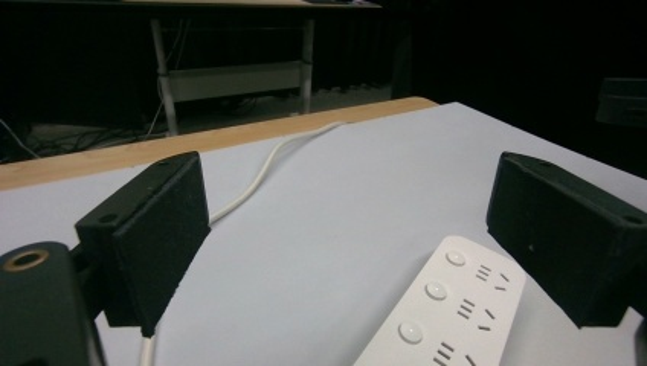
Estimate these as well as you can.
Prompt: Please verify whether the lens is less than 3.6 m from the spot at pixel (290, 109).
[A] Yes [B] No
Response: [A]

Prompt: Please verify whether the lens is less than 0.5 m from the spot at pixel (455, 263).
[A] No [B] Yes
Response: [B]

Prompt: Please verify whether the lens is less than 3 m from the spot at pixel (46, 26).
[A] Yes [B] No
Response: [A]

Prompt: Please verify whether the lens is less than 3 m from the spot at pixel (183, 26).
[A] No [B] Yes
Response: [B]

